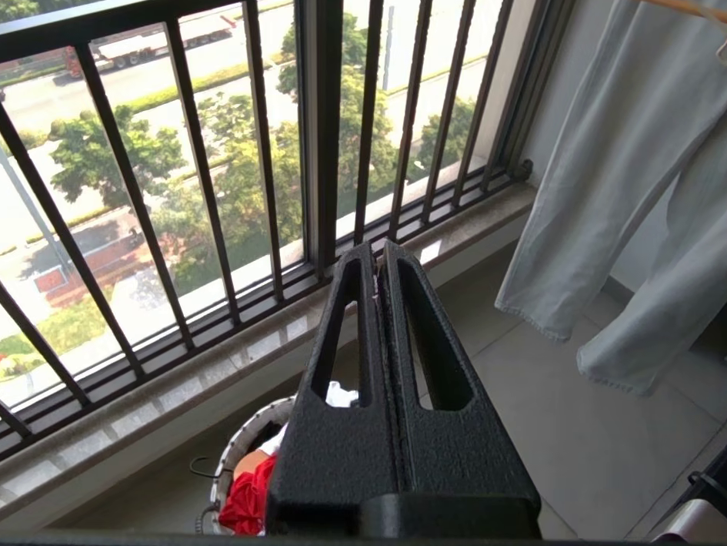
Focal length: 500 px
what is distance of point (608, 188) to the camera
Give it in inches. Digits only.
37.8

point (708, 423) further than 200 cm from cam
no

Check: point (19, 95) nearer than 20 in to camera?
no

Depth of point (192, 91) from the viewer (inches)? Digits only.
33.3

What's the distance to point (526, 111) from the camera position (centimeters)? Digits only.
153.8

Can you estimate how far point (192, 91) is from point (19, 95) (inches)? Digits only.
10.2

